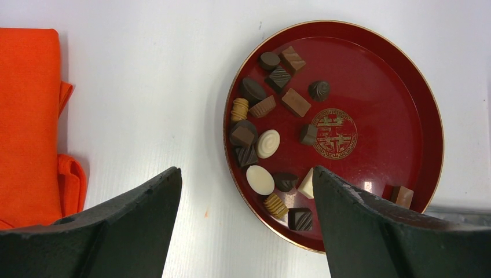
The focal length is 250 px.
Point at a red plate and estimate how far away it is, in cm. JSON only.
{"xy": [377, 146], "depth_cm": 34.8}
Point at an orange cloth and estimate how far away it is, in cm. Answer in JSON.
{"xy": [43, 182], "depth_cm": 26.0}
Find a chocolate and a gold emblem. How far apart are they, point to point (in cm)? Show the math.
Chocolate: at (295, 103), depth: about 31.8 cm
Gold emblem: at (334, 144), depth: about 33.7 cm
Gap in the image plane: about 7.7 cm
Depth gap = 33.7 - 31.8 = 1.9 cm
Straight-line distance = sqrt(gap in the image plane^2 + depth gap^2) = sqrt(7.7^2 + 1.9^2) = 7.9 cm
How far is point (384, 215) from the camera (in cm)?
7.7
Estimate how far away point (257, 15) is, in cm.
34.5
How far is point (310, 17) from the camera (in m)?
0.359
